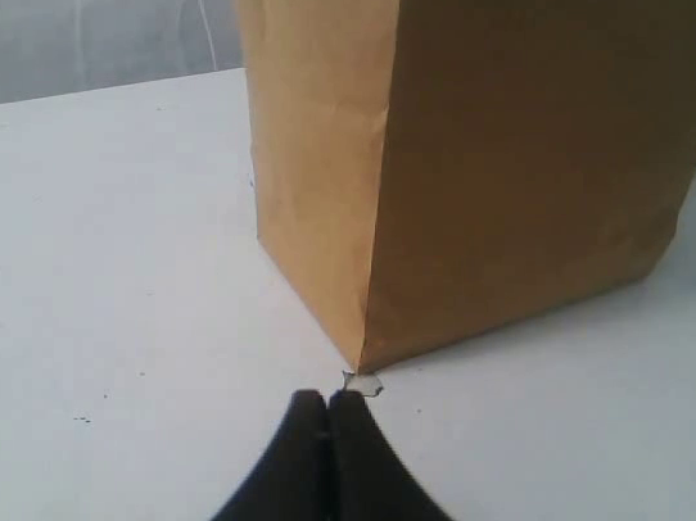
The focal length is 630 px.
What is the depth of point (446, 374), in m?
0.324
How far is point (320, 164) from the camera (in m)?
0.275
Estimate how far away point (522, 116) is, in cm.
24.6
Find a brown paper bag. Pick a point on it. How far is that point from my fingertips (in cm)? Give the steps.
Where the fingertips would meet: pixel (326, 436), depth ≈ 12.0 cm
Brown paper bag: pixel (475, 154), depth ≈ 24.8 cm
Ahead = object depth − fingertip depth = 24.8 − 12.0 = 12.8 cm
Right of the fingertips ≈ 6.0 cm
Down from the fingertips ≈ -7.6 cm
Straight-line distance = √(ahead² + right² + down²) = √(12.8² + 6.0² + (-7.6)²) = 16.0 cm
